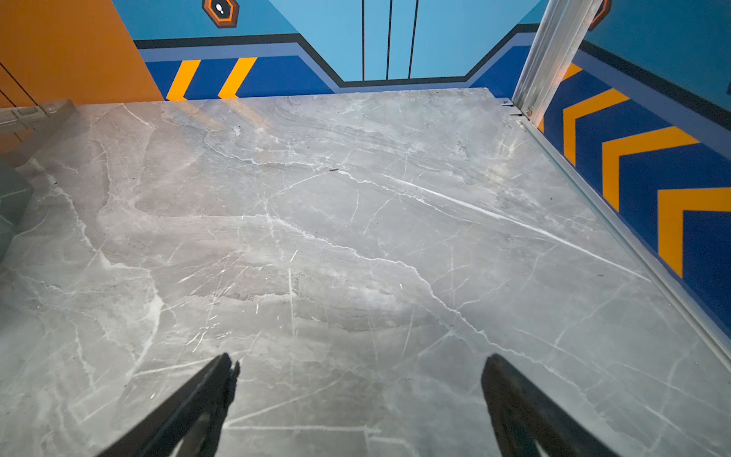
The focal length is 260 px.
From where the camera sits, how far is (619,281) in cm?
19.6

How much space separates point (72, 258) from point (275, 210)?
0.563 ft

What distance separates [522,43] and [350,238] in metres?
0.392

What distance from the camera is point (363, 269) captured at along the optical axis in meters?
0.207

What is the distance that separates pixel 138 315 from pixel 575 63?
0.550 m

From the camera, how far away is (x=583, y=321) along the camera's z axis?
0.583 ft

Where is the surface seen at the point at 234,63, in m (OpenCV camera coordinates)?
(-0.182, -0.220, 0.380)

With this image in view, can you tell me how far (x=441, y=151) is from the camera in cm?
30.7

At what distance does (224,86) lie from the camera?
402mm

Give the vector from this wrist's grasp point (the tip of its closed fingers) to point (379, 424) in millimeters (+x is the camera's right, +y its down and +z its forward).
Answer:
(14, 57, 50)

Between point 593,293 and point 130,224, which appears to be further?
point 130,224

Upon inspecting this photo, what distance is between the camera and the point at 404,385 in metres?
0.155

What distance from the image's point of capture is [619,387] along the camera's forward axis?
15.2cm

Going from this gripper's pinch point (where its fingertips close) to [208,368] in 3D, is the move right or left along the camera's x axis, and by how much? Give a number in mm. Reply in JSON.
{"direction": "left", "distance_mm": 47}

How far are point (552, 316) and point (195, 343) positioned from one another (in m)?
0.247

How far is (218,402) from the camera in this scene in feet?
0.280

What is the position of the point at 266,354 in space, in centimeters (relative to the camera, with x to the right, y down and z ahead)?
(-5.9, 8.2, 16.8)

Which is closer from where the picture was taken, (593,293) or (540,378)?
(540,378)

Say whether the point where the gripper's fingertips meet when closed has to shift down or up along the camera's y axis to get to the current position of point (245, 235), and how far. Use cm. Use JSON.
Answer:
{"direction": "up", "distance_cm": 3.9}

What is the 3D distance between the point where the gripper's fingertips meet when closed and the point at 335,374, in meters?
0.077

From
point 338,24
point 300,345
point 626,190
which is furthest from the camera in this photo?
point 338,24

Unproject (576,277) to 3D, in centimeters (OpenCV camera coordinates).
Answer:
(17.0, 4.1, 19.9)

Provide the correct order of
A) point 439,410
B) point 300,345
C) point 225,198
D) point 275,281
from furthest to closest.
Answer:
point 225,198 → point 275,281 → point 300,345 → point 439,410

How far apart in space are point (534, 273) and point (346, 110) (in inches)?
11.88

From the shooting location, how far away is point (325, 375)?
0.524 feet

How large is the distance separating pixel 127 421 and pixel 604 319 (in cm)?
30.9

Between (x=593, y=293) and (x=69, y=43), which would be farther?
(x=69, y=43)
